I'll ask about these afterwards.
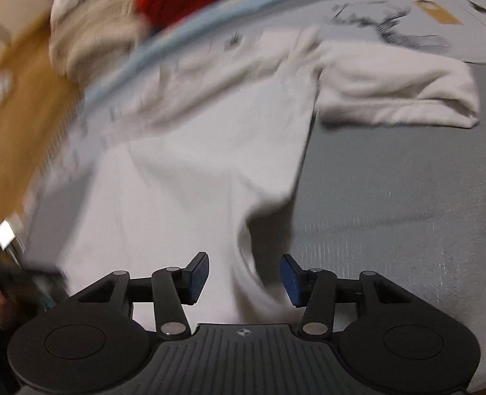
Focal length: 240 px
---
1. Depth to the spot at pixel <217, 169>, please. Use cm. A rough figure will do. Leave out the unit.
29
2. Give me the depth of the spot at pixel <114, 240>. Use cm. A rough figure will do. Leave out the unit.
36
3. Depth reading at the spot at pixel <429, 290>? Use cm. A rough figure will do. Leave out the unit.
14
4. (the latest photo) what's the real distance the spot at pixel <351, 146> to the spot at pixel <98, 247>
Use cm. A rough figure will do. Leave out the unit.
43
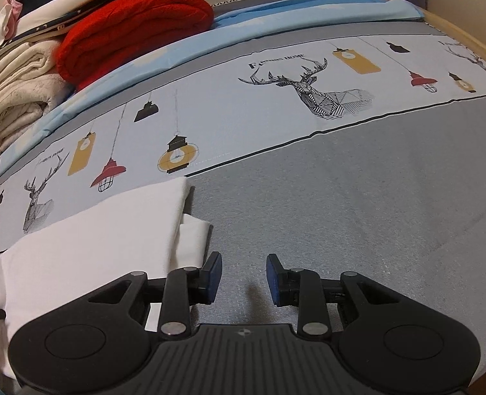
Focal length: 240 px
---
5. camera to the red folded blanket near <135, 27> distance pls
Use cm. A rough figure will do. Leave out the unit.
59
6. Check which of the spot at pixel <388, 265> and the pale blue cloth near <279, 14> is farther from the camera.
pale blue cloth near <279, 14>
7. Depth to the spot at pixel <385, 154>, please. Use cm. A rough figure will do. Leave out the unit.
27
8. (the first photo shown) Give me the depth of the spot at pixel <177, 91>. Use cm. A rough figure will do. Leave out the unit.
45
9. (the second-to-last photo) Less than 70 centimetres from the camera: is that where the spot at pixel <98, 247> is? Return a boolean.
true
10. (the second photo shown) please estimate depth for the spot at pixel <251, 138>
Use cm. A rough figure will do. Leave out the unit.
34
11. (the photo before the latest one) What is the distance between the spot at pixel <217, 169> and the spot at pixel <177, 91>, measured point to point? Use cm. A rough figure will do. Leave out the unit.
26
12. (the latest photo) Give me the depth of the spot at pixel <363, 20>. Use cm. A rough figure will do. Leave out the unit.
55
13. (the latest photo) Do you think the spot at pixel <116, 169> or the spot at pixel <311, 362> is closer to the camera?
spot at pixel <311, 362>
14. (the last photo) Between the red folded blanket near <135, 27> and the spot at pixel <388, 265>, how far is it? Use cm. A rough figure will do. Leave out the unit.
89
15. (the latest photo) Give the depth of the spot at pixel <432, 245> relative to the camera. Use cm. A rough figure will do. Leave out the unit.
19
